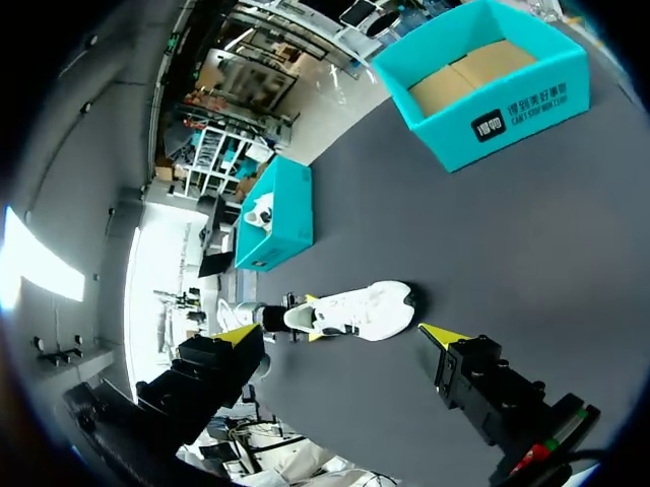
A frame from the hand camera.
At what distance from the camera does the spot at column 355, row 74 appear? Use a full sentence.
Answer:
The spot at column 355, row 74 appears at a camera distance of 2.00m.
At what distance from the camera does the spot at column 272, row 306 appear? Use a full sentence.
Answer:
The spot at column 272, row 306 appears at a camera distance of 0.51m.
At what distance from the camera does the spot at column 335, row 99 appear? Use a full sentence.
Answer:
The spot at column 335, row 99 appears at a camera distance of 2.30m.
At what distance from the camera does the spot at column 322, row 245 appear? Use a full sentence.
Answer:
The spot at column 322, row 245 appears at a camera distance of 0.60m.
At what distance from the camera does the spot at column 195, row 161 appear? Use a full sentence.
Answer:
The spot at column 195, row 161 appears at a camera distance of 2.97m.
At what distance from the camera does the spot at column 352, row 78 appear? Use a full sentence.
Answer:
The spot at column 352, row 78 appears at a camera distance of 2.10m.
